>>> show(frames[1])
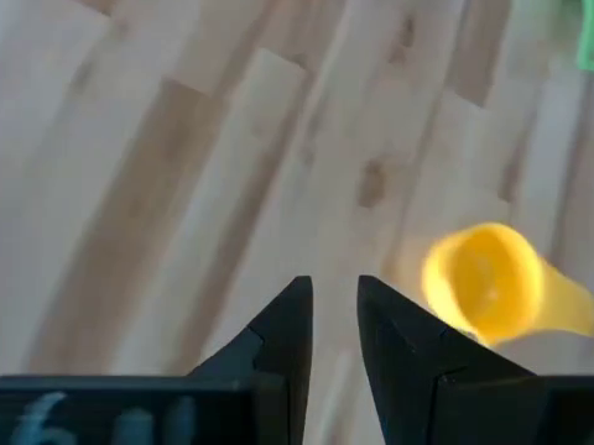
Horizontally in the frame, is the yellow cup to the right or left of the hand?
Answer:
right
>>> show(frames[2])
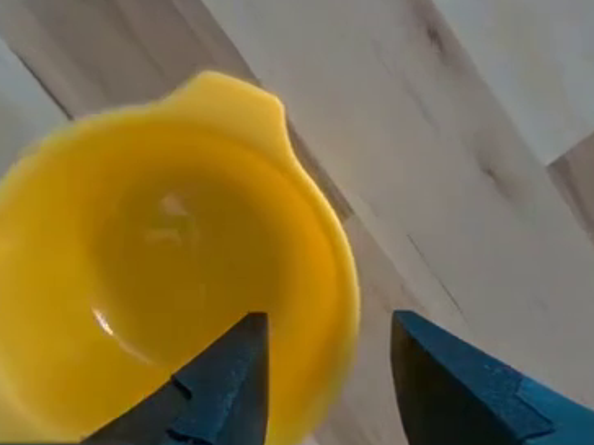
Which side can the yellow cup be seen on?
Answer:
left
